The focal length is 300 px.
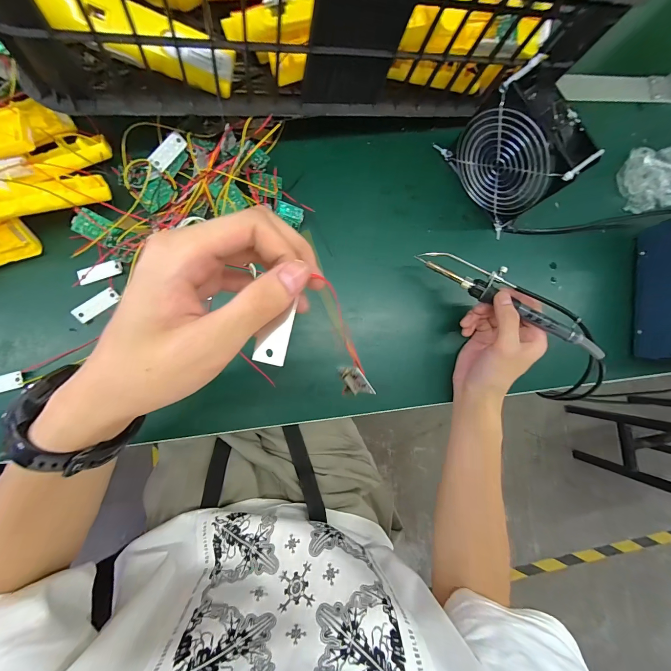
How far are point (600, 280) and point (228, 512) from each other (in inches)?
24.43

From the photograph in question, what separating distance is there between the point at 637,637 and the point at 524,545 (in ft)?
2.038

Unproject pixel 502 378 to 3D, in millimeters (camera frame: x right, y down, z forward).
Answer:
(174, 45, 317)

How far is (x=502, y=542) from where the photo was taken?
34.5cm

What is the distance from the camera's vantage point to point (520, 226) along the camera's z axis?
40.7 centimetres

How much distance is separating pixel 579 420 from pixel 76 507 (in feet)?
4.780

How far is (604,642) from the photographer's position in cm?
120.9

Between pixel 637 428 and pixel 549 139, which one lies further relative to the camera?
pixel 637 428

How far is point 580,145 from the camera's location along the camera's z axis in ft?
0.972

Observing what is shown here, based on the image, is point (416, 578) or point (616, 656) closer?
point (416, 578)

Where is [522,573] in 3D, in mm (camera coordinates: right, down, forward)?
(719, 916, 1169)

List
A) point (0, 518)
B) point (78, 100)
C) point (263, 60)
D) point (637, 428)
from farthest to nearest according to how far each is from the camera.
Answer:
point (637, 428) → point (263, 60) → point (78, 100) → point (0, 518)

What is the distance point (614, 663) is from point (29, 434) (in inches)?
82.42

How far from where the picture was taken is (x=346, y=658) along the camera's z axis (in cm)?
25.5

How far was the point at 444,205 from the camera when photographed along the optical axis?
1.286 ft

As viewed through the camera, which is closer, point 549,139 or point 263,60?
point 549,139

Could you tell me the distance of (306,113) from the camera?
339 millimetres

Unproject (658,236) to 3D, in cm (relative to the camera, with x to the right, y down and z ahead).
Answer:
(42.5, -13.0, 40.1)

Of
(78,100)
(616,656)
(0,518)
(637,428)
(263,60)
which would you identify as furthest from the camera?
(616,656)

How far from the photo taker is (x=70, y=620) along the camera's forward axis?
0.734 ft

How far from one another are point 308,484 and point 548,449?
120.1 centimetres

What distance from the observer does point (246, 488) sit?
43.8cm

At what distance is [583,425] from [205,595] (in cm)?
135.0
